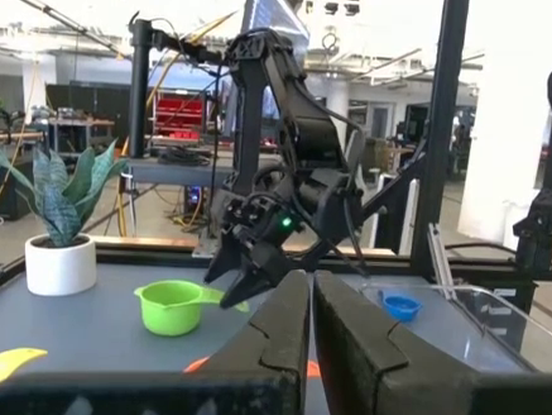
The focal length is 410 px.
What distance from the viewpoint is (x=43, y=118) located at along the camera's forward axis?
4.525 meters

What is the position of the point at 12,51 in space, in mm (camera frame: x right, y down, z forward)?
(-3056, -1804, 4711)

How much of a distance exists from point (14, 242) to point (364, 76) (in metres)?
3.927

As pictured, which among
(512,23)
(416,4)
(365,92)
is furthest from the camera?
(365,92)

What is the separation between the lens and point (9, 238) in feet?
11.709

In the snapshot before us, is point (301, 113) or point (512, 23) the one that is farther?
point (512, 23)

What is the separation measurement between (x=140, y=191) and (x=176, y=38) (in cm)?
48.0

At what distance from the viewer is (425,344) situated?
2.59 inches

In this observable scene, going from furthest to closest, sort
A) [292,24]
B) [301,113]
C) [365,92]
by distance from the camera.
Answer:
[365,92] → [292,24] → [301,113]

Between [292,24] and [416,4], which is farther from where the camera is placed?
[416,4]

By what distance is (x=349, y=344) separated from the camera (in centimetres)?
7.1

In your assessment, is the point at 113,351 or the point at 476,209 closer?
the point at 113,351

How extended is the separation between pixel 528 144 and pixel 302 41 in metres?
3.267

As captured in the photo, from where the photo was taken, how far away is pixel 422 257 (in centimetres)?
78.6

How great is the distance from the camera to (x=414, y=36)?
4.470 m

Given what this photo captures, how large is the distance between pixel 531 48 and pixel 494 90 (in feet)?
1.455

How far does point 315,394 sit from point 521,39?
171.84 inches

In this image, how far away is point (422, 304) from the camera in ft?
2.119

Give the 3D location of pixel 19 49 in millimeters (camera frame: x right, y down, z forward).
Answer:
(-2959, -1813, 4699)

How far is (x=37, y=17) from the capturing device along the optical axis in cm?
457.9

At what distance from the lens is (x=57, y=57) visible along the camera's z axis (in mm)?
4777

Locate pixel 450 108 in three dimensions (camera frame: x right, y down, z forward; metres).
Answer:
(0.315, -0.179, 0.743)

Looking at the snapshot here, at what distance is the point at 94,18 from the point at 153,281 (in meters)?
4.880
